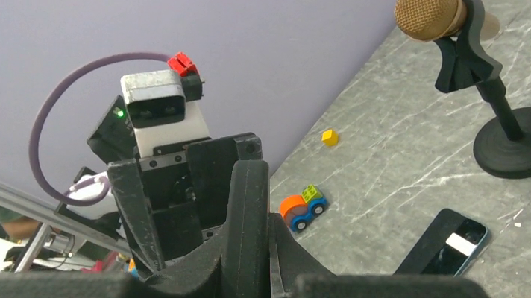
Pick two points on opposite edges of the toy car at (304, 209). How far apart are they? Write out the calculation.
True size ≈ 6.4 cm
Endpoints: (291, 195), (313, 219)
Size in the image = √((313 − 291)² + (219 − 195)²) = 33 px
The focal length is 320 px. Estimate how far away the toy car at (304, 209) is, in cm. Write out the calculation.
Distance from the camera = focal length × true size ÷ size in the image = 320 × 6.4 ÷ 33 = 62.1 cm
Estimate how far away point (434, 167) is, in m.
0.52
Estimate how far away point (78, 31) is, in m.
0.61
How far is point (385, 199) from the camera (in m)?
0.56
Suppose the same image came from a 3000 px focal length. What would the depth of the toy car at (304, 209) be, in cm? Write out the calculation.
Distance from the camera = focal length × true size ÷ size in the image = 3000 × 6.4 ÷ 33 = 581.8 cm
